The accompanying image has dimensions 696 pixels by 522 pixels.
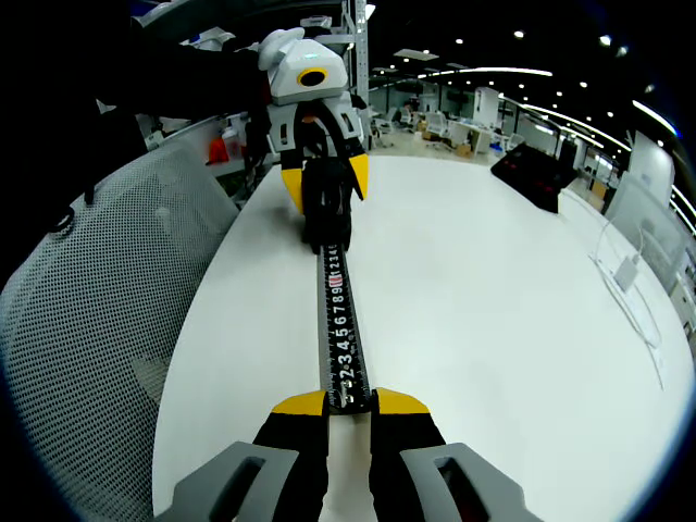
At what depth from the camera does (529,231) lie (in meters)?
0.280

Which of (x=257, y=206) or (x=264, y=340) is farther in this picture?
(x=257, y=206)

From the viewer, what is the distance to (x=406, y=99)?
13.541 feet

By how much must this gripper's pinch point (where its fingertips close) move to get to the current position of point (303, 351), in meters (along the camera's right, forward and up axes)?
(-0.037, 0.027, 0.010)

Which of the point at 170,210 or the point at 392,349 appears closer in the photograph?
the point at 392,349

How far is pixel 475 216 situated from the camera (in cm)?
29.6

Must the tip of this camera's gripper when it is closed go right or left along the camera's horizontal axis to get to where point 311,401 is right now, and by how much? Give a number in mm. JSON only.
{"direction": "left", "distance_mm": 21}

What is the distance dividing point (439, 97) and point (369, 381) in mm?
6125

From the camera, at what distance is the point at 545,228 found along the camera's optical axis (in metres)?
0.293

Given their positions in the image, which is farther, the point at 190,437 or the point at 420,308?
the point at 420,308

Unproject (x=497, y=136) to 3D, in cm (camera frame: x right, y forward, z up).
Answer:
(286.6, 321.1, 276.2)

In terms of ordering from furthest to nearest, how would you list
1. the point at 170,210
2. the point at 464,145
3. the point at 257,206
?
the point at 464,145, the point at 257,206, the point at 170,210

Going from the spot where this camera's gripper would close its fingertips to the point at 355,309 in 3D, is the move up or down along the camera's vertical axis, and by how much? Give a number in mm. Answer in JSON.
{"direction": "up", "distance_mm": 38}

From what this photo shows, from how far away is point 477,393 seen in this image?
124mm

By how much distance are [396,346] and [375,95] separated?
575.4cm

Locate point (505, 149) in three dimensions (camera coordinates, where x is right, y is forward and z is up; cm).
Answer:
(315.2, 340.1, 262.0)

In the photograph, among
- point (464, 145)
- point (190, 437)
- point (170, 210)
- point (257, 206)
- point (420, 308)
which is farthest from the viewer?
point (464, 145)

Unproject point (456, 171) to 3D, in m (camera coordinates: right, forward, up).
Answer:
(0.254, 0.475, 0.257)

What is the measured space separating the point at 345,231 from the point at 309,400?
0.168 metres

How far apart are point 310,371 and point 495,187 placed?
51.0 centimetres

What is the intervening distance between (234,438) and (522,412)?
0.630 feet

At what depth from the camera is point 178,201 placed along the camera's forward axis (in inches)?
8.87

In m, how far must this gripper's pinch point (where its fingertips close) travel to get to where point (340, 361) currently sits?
0.018

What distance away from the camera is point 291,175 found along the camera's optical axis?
21.8cm

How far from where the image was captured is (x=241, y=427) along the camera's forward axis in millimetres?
109

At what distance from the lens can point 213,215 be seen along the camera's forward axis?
0.285 metres

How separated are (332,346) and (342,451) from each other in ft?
0.226
